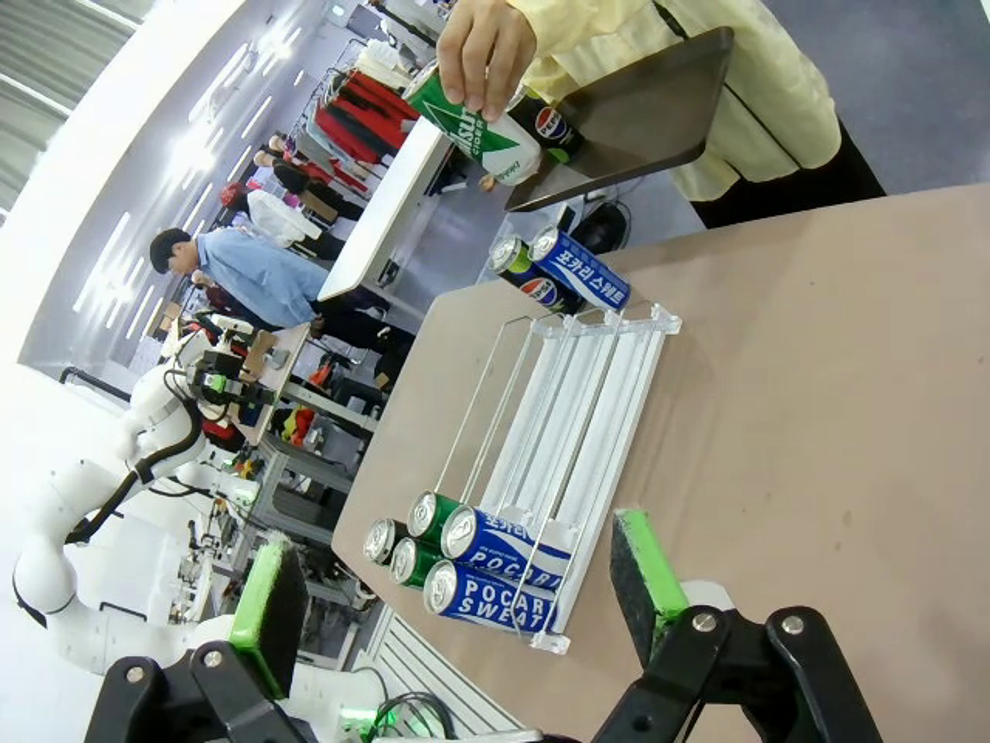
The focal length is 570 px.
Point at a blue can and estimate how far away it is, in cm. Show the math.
Location: (559, 254)
Edges: (535, 238), (626, 302)
Size in pixels = √((626 - 535)² + (302 - 238)²) = 111 px
True size ≈ 13.7 cm
Distance from the camera = focal length · true size / size in pixels = 570 · 13.7 / 111 = 70.4 cm
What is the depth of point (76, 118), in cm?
294.8
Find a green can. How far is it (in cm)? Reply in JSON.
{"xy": [413, 558], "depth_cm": 55.6}
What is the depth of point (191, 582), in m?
2.249
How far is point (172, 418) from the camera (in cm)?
83.5
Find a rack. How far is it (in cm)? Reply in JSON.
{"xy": [565, 417], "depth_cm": 68.0}
